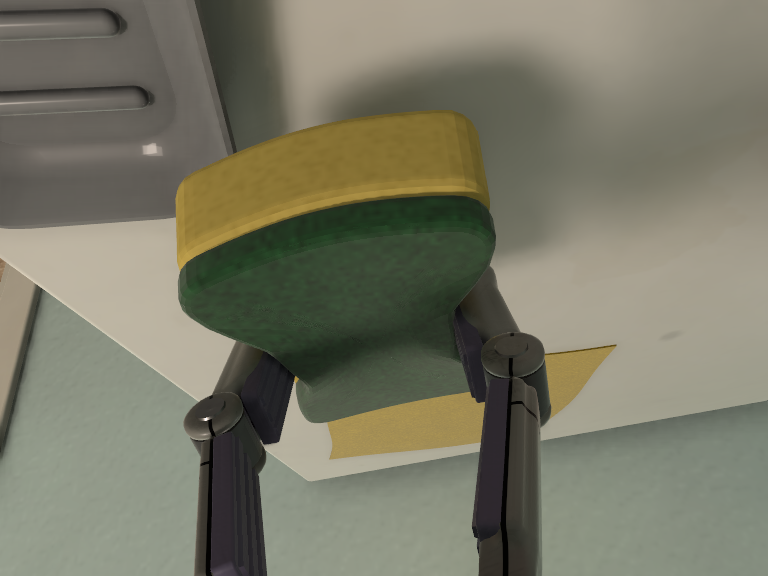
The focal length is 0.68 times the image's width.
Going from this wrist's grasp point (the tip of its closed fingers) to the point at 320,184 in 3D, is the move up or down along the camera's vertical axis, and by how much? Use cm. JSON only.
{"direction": "up", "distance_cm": 3.3}

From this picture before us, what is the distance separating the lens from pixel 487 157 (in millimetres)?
188

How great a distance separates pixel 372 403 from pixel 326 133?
0.092 metres

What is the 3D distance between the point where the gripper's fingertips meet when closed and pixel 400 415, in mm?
300

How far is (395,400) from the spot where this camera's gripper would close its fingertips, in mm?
48

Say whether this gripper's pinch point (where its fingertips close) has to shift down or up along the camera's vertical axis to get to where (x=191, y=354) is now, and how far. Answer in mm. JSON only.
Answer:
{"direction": "down", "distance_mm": 22}

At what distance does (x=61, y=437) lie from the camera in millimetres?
685

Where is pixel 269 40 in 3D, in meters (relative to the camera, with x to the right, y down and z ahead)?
(-0.030, -0.066, 0.140)

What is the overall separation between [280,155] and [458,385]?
0.092 m

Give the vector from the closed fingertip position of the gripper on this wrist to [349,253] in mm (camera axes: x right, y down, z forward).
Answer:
(-3, -20, -32)

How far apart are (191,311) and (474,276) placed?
0.055m

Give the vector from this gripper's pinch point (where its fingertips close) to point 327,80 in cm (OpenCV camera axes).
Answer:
(-1.3, -7.3, 2.4)

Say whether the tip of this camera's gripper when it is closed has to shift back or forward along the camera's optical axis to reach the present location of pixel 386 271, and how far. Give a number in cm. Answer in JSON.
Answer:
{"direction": "back", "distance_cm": 2.6}

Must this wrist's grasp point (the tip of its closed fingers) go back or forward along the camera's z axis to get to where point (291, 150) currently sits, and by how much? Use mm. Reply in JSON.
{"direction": "back", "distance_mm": 23}

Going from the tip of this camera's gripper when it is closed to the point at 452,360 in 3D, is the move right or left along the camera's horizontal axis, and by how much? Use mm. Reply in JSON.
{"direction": "right", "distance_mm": 22}

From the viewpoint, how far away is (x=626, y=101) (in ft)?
0.574

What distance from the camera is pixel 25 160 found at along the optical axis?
0.500 ft

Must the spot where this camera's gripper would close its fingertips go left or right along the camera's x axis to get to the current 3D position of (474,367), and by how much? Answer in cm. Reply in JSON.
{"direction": "right", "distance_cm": 2.2}

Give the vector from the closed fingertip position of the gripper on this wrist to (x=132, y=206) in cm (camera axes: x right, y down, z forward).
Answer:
(-7.0, -3.7, 2.7)

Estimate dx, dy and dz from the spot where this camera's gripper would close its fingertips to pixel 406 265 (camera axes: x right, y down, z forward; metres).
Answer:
(0.008, -0.018, -0.028)
